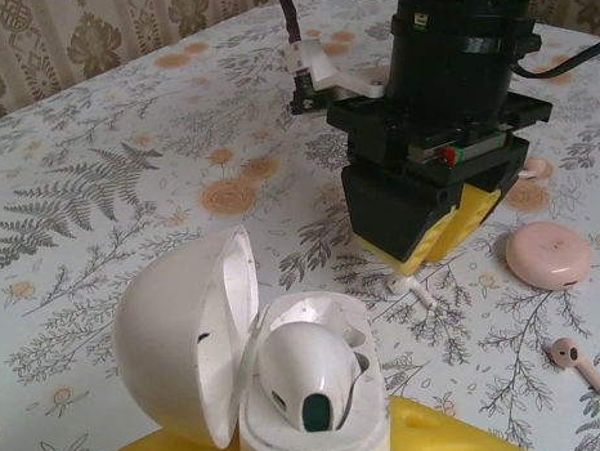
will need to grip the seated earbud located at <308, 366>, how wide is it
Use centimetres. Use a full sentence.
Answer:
A gripper closing on the seated earbud located at <308, 366> needs an opening of about 1.5cm.
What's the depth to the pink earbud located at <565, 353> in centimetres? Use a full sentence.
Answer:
The pink earbud located at <565, 353> is at a depth of 25.9cm.
